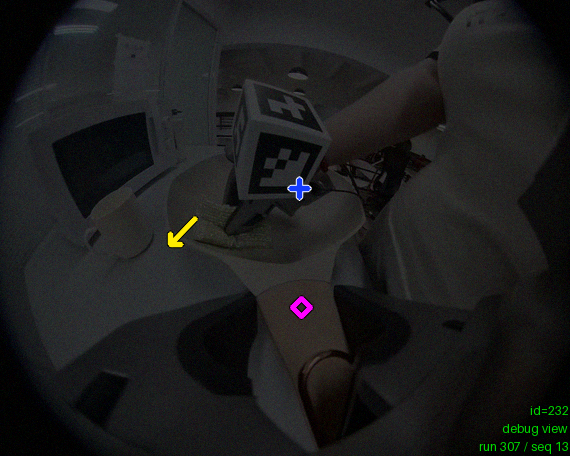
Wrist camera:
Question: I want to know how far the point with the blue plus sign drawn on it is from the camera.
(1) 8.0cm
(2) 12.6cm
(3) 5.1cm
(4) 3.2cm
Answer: (2) 12.6cm

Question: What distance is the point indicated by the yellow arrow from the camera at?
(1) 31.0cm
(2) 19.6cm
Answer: (2) 19.6cm

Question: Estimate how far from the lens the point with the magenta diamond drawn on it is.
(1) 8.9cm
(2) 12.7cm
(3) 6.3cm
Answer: (3) 6.3cm

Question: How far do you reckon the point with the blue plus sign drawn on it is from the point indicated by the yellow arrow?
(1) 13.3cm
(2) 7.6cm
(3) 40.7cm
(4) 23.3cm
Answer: (4) 23.3cm

